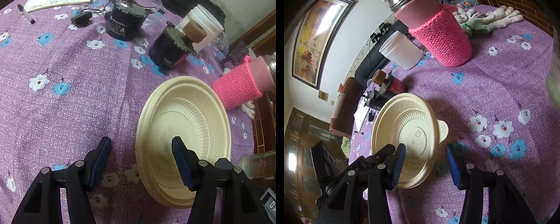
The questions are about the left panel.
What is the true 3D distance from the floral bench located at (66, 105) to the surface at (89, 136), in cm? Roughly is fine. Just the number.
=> 4
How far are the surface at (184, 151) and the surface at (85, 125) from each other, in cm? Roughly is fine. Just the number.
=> 10
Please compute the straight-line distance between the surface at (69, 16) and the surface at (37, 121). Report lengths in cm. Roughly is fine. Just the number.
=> 19
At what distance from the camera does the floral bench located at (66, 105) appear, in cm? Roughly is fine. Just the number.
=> 12
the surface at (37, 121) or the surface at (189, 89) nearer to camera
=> surface at (37, 121)
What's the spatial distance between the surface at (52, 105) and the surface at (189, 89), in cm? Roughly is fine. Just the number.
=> 15
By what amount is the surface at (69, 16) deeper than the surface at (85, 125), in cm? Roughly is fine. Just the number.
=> 3
